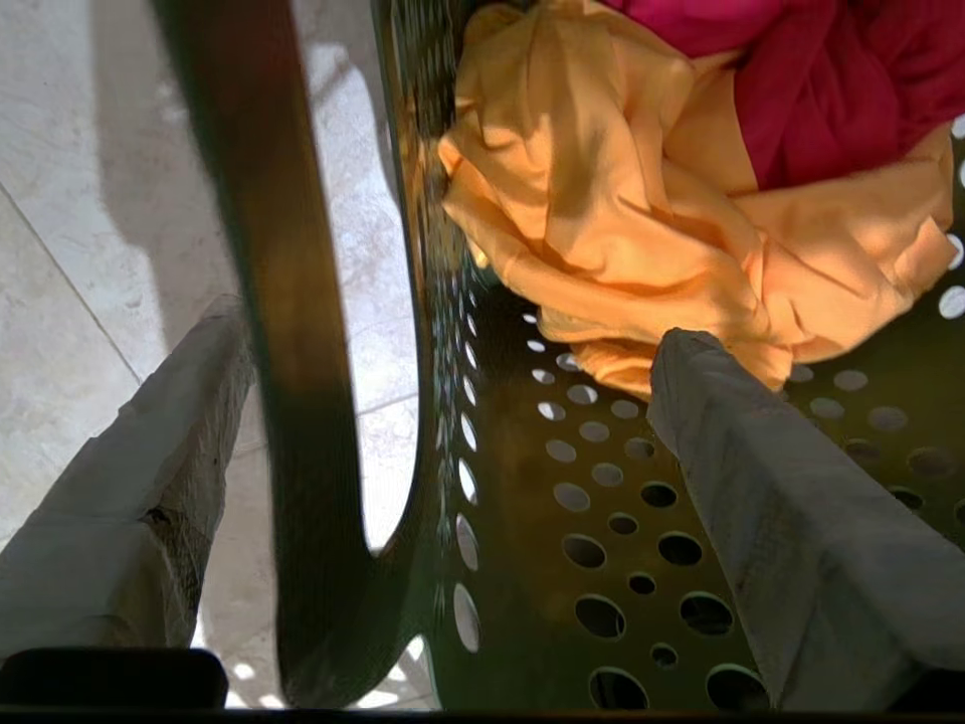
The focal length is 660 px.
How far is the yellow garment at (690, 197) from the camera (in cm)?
28.5
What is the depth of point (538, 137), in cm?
28.1
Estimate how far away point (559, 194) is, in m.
0.281
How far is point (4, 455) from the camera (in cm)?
57.4
